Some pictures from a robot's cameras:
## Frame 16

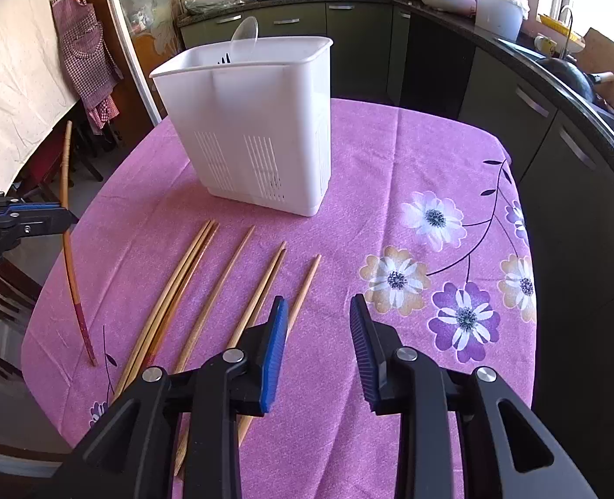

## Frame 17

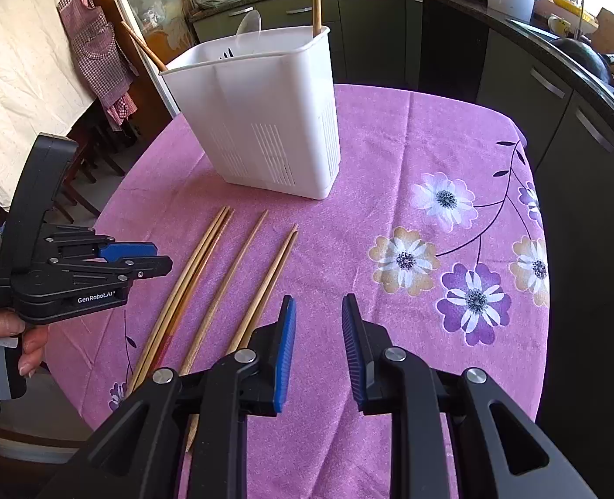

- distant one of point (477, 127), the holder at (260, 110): point (477, 127)
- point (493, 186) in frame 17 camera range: 24.0cm
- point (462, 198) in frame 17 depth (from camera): 24.0cm
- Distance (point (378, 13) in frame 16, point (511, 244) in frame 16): 161.3cm
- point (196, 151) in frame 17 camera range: 35.4cm
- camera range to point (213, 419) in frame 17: 5.4cm
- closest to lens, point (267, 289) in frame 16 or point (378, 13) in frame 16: point (267, 289) in frame 16
